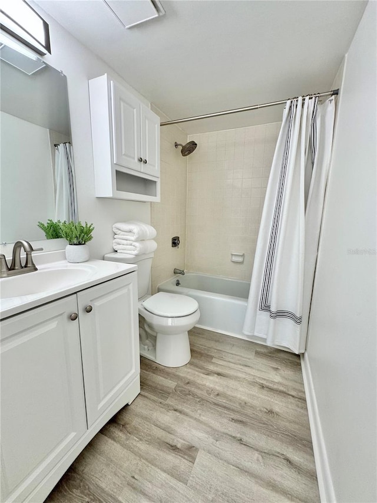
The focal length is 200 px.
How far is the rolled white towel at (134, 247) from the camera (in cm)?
153.0
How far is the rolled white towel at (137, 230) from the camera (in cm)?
153.6
